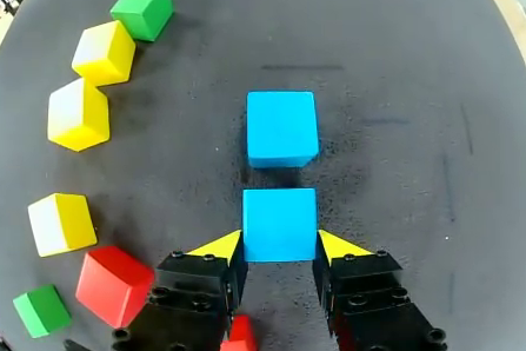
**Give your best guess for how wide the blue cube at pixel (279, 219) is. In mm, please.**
30mm

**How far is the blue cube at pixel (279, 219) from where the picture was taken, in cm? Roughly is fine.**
10cm

